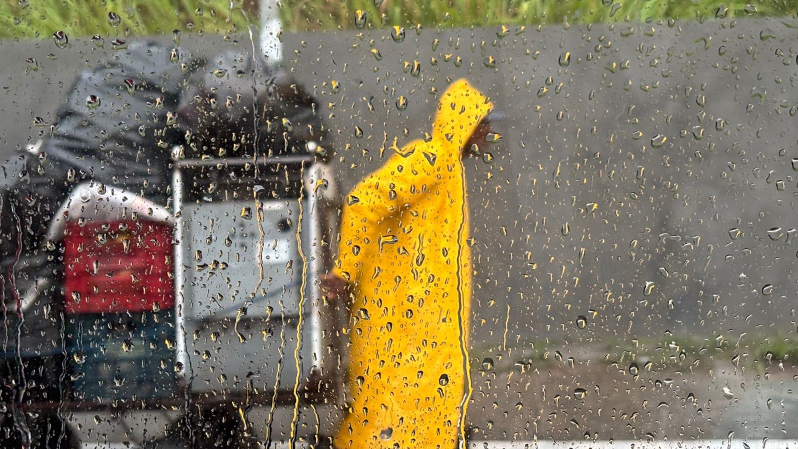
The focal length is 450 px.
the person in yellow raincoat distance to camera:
1.7 m
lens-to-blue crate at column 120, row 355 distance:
1.8 m
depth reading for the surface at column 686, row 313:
1.8 m
